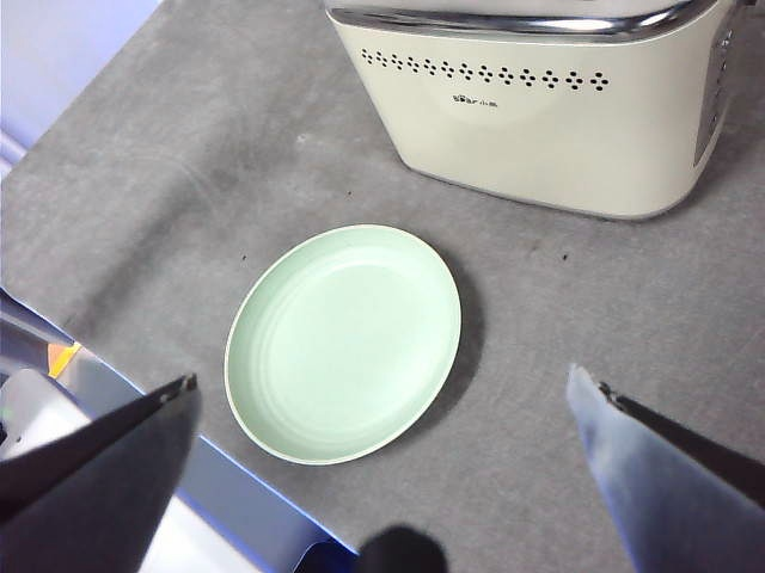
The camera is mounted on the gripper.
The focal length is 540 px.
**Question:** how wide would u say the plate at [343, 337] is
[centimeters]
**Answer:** approximately 19.7 centimeters

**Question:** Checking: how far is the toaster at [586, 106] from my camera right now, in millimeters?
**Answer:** approximately 308 millimeters

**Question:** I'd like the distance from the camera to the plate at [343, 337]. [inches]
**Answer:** approximately 17.3 inches

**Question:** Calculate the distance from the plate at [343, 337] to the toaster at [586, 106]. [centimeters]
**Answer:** approximately 24.6 centimeters

